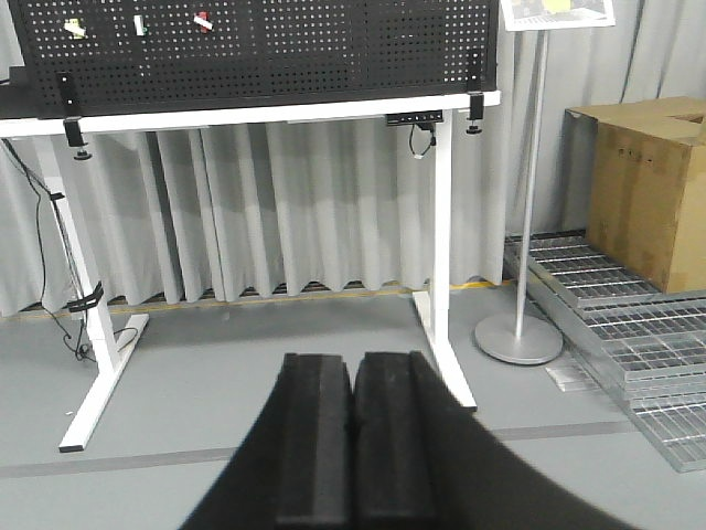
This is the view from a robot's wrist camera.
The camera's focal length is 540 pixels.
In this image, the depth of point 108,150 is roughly 1.90 m.
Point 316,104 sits 1.19 m from the camera.
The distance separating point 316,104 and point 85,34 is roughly 0.48 m.
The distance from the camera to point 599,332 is 1.61 m.
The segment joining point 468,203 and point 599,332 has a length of 0.69 m.
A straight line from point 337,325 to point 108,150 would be 1.01 m long.
